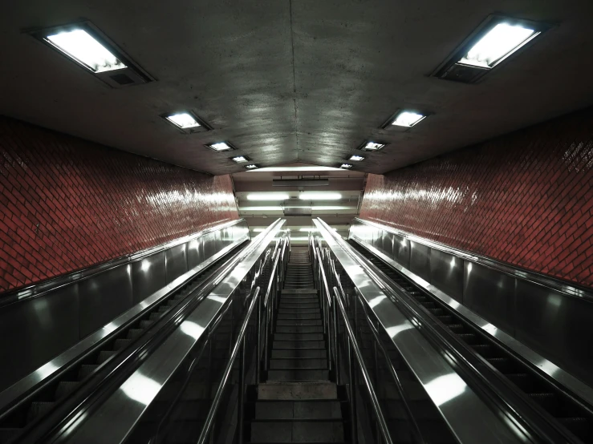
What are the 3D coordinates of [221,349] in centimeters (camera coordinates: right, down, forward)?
(-44, 75, 212)

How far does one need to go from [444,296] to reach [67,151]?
188 inches

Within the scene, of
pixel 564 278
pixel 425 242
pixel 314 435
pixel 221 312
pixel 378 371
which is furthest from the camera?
pixel 425 242

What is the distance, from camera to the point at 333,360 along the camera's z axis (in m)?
3.96

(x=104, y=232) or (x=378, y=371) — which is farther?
(x=104, y=232)

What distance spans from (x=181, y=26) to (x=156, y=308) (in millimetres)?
3321

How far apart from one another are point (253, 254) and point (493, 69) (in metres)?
2.83

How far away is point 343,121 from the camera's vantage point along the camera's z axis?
453 cm

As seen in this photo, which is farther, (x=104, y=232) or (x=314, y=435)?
(x=104, y=232)

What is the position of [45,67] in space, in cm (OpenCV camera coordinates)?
(-172, -106, 247)

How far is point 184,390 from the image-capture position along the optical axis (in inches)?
54.4

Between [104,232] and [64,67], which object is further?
[104,232]

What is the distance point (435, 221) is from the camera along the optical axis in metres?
6.45

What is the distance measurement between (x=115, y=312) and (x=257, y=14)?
3.56 m

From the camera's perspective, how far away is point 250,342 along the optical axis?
324 cm

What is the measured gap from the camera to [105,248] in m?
4.66

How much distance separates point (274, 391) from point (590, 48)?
3.49 metres

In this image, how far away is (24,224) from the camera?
3.37 m

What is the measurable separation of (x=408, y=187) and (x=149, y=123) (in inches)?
227

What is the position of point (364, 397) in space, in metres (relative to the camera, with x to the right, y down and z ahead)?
(0.39, 1.00, 2.05)

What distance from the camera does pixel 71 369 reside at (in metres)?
2.45

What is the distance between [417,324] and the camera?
5.64 feet

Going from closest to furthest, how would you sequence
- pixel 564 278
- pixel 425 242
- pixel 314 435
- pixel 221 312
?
pixel 221 312 < pixel 314 435 < pixel 564 278 < pixel 425 242
